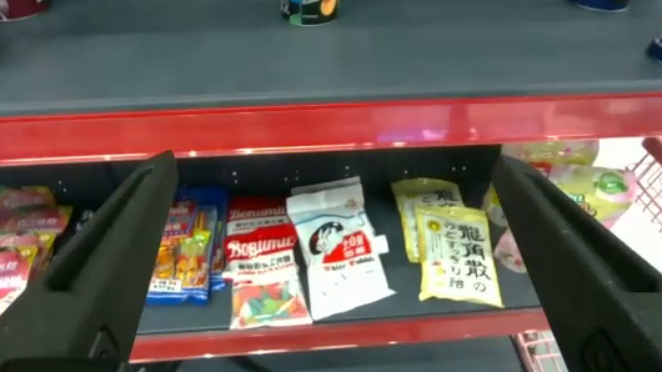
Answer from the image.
Input: Work out how far the snack bags located at (337,247) is from the camera's viewpoint. Answer in centimeters. A rough figure will do.
Output: About 68 cm
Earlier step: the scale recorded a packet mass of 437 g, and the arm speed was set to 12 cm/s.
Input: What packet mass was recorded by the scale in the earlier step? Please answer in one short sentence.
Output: The recorded packet mass was 437 g.
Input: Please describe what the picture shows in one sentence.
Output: The picture shows two dark gripper fingers in front of a store-style shelf with red edges, on which several colorful packets of sweets or snacks are displayed.
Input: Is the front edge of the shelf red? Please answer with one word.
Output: Yes
Input: Report the depth value at the surface at (229,20). Answer in centimeters. A rough figure will do.
Output: About 46 cm
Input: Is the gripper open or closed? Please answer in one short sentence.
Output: The gripper is open.
